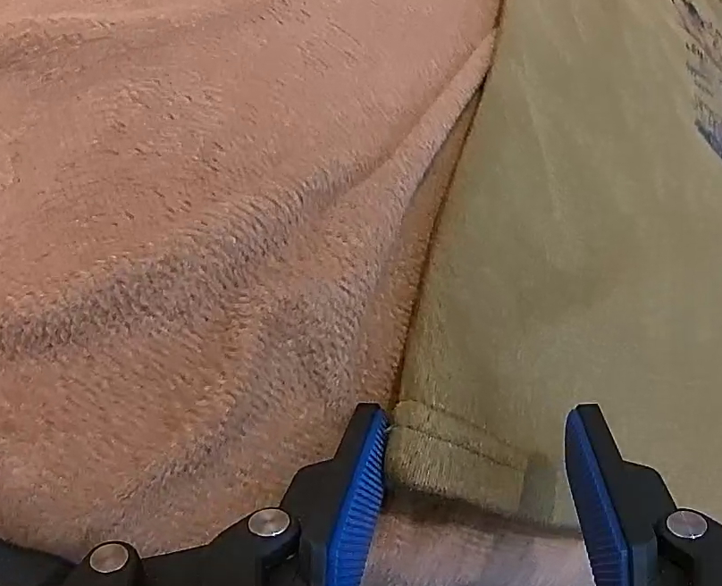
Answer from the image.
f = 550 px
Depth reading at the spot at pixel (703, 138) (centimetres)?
25.0 cm

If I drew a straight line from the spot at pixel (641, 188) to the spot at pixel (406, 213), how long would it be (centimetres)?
12.3 cm

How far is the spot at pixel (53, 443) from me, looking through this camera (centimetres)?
8.1 cm

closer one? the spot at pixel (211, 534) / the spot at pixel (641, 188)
the spot at pixel (211, 534)

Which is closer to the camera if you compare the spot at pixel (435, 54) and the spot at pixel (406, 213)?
the spot at pixel (406, 213)

